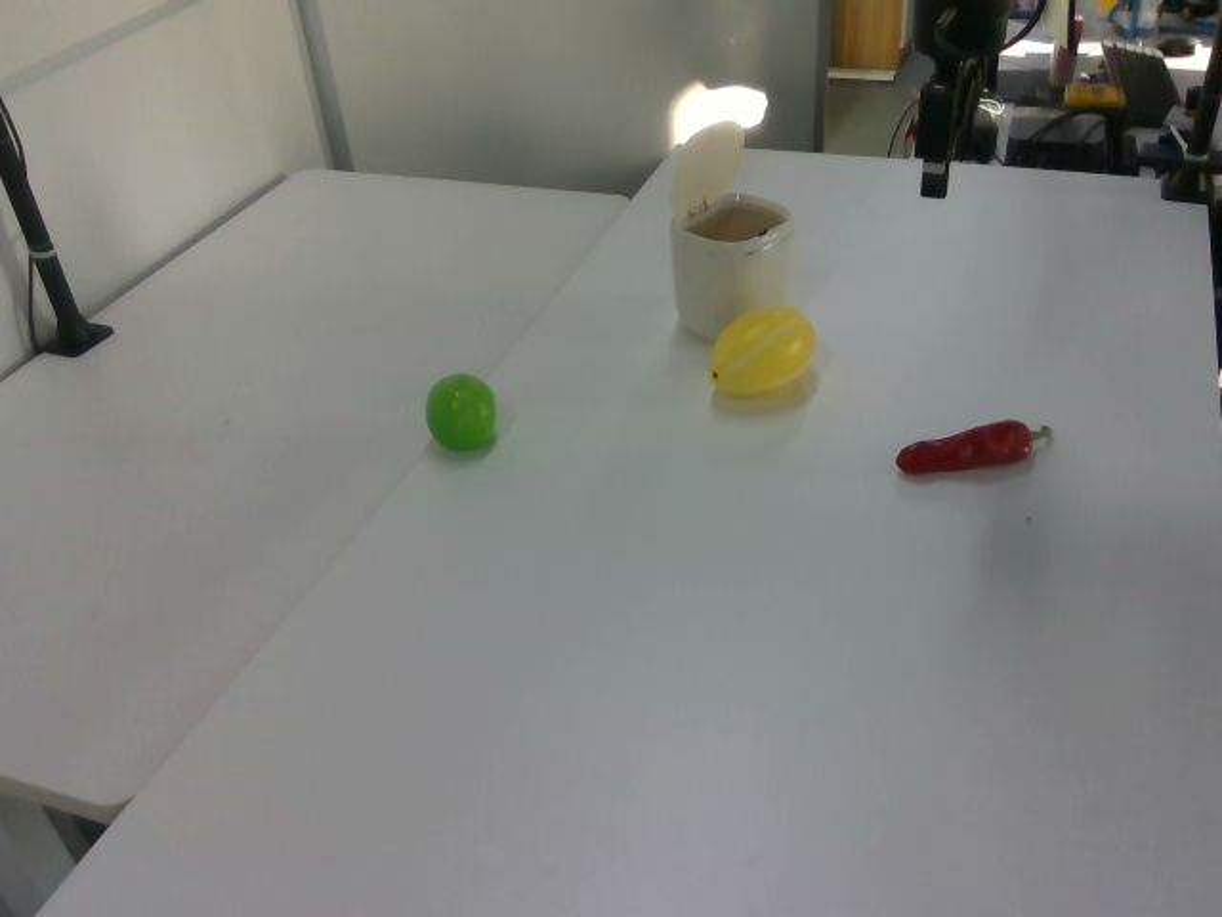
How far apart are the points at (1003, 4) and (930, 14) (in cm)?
5.5
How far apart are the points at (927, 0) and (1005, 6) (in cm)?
6.1
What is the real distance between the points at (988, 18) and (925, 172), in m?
0.129
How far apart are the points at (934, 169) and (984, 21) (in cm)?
12.2
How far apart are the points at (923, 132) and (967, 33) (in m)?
0.081
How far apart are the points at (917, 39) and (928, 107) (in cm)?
6.3
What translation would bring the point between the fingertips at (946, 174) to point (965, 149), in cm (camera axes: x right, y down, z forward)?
2.4, -2.8, 2.4
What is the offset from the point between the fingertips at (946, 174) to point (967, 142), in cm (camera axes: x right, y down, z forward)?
2.4, -3.4, 1.9
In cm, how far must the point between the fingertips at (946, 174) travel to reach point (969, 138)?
4.7
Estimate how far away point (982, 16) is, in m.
0.913
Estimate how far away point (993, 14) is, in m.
0.915
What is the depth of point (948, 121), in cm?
93.4
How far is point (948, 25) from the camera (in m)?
0.922
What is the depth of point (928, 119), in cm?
94.0
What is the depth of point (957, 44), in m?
0.928
